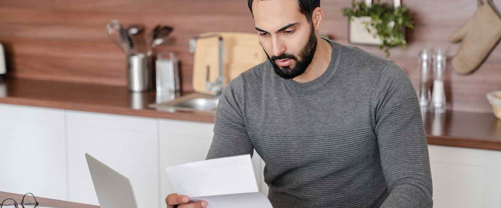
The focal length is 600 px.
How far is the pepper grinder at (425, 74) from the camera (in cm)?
257.2
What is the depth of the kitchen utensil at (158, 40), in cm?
306.2
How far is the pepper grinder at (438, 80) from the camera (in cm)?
254.1
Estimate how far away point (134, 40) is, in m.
3.166
